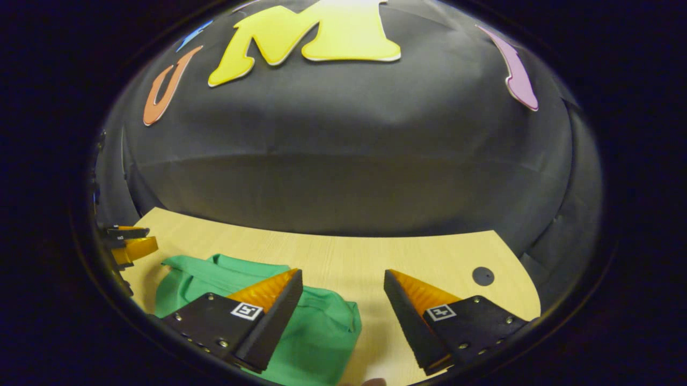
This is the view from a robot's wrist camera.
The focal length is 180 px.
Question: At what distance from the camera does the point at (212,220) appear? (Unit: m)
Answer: Estimated at 0.336 m.

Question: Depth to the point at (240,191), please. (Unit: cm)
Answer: Somewhere near 28.9 cm.

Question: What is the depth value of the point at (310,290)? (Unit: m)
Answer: Maybe 0.210 m.

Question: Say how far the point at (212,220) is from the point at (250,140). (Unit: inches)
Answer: About 10.6 in.

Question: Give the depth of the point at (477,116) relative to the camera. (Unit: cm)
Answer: Somewhere near 19.0 cm.

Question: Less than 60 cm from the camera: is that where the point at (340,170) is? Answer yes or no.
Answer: yes

